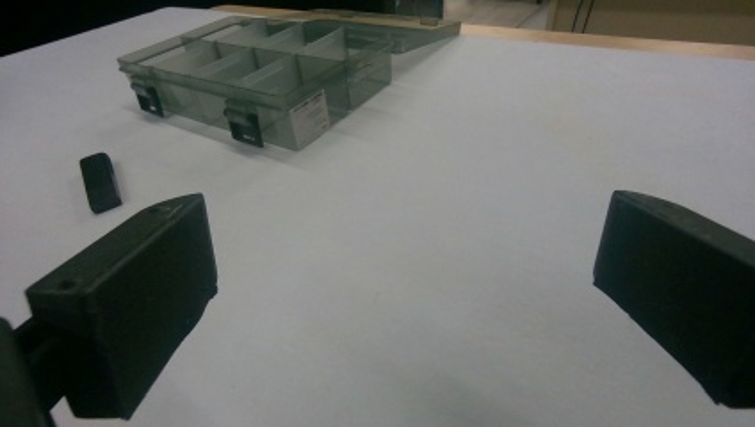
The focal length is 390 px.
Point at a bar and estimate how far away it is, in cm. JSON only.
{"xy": [98, 182], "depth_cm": 24.3}
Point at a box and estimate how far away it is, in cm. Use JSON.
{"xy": [257, 75], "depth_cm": 27.1}
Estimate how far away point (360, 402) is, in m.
0.136
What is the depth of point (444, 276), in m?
0.175
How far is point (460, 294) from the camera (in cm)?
16.6
